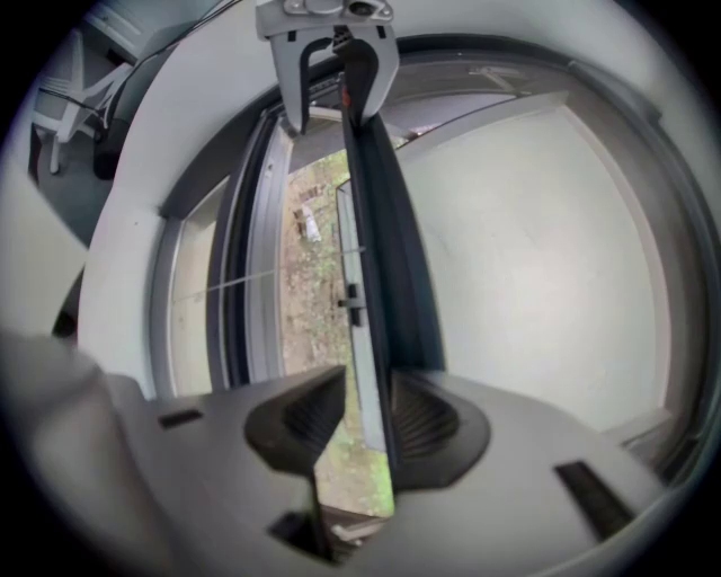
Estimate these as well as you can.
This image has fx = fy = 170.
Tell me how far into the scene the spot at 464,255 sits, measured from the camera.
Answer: That's 32.6 cm.
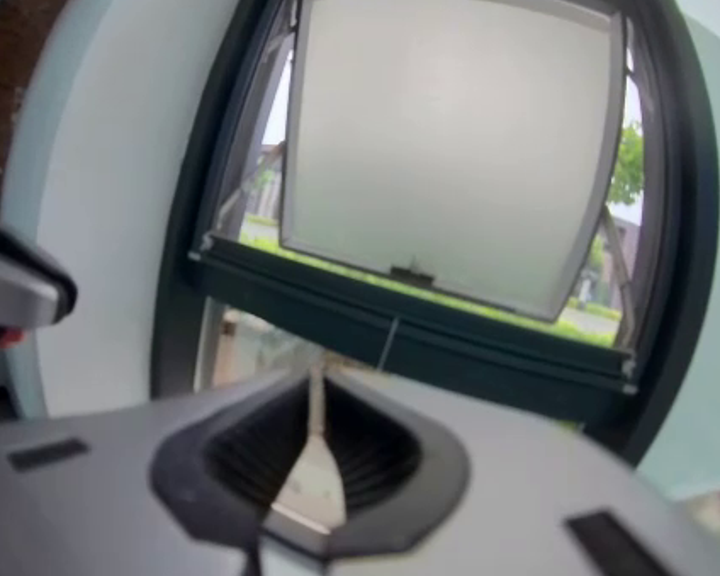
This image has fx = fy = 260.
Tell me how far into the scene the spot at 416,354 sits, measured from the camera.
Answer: That's 38.5 cm.
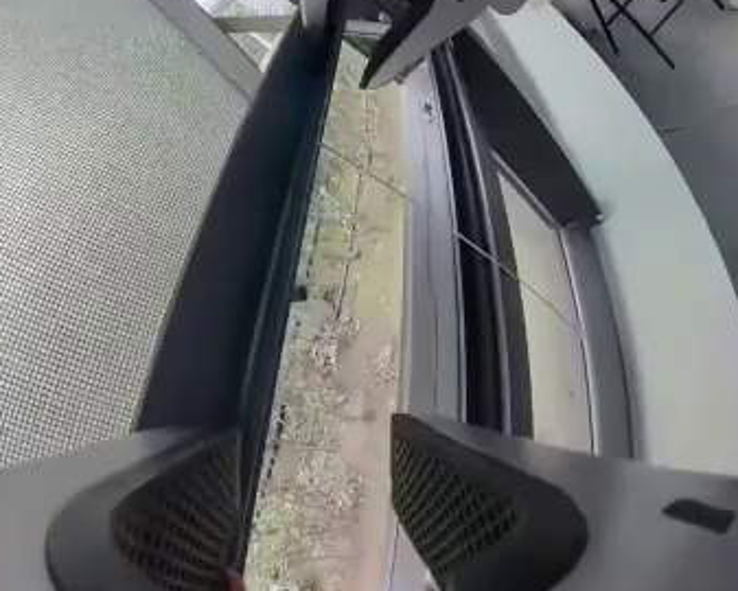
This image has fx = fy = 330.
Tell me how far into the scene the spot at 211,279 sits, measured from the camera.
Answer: That's 9.9 cm.
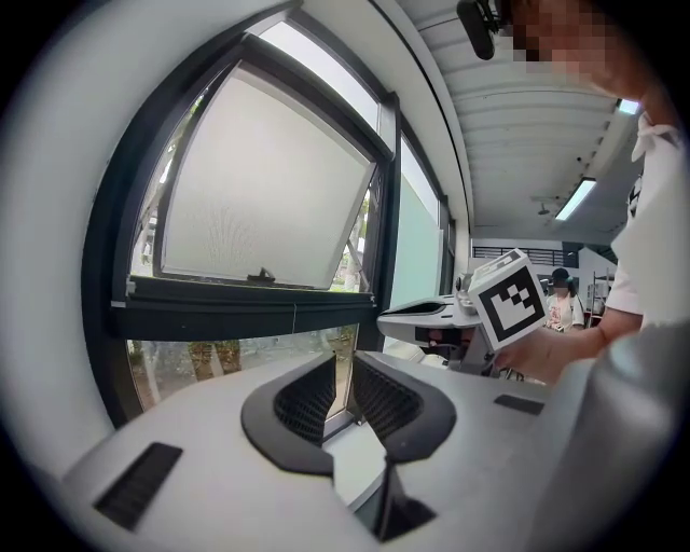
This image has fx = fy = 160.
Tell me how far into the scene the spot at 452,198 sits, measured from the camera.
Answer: That's 209.3 cm.
